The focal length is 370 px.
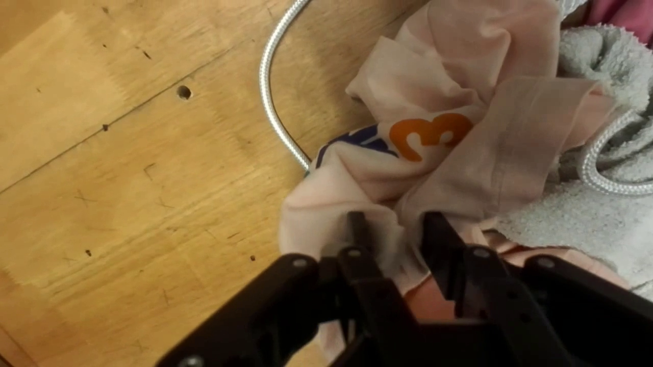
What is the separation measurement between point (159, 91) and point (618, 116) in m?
0.262

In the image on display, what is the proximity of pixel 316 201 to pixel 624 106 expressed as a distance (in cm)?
13.9

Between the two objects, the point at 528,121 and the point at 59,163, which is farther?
the point at 59,163

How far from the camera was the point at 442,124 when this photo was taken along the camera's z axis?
0.181 metres

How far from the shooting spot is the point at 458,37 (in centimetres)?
19.6

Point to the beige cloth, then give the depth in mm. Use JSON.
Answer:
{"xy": [459, 67], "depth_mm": 195}

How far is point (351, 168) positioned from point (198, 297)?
0.694 ft

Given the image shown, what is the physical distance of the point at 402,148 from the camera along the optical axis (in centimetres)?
18.4

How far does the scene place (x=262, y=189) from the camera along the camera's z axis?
27.7 centimetres

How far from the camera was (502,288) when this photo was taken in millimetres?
100

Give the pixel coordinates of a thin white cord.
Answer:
(267,87)

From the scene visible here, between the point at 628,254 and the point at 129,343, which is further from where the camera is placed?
the point at 129,343

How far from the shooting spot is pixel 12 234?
0.322m

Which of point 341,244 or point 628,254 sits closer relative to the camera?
point 341,244

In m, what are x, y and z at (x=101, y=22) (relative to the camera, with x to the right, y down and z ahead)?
(-0.152, -0.110, 0.251)

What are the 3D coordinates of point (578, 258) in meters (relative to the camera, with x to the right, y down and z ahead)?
(0.127, 0.037, 0.190)

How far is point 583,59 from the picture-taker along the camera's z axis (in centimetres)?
17.9

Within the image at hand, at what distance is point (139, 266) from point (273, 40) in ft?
0.716

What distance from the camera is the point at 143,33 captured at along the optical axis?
0.820ft
